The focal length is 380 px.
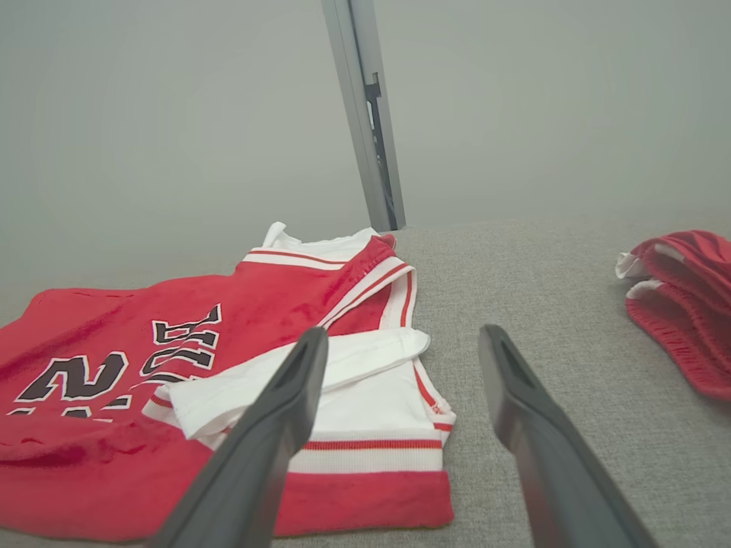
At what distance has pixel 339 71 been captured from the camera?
2.025 feet

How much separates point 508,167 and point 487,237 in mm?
344

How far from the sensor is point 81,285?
0.46 metres

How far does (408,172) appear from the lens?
0.68m

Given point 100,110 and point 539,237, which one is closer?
point 539,237

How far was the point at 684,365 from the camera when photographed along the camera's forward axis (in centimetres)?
17.7

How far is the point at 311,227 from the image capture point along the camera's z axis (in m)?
0.75

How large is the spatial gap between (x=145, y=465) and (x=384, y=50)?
616 millimetres

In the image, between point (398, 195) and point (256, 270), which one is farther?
point (398, 195)

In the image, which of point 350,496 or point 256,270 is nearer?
point 350,496

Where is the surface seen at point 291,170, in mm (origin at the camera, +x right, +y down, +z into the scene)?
(-132, -184, 701)

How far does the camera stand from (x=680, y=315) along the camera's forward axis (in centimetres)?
19.7

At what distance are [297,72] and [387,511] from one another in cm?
64.6

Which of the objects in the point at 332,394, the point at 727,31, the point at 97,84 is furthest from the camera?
the point at 97,84

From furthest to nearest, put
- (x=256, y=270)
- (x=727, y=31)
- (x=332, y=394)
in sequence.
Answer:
1. (x=727, y=31)
2. (x=256, y=270)
3. (x=332, y=394)

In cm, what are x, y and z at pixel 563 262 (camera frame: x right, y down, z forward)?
(15.7, -1.0, 28.9)

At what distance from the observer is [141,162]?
73.3 centimetres

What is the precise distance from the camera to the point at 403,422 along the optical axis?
164 millimetres

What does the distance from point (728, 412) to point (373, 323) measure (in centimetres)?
19.5

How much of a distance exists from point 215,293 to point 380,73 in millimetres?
468

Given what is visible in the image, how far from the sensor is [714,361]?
0.17 meters

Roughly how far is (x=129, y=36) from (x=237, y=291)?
1.896 ft

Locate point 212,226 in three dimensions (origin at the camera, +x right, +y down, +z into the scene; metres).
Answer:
(-0.300, -0.093, 0.776)
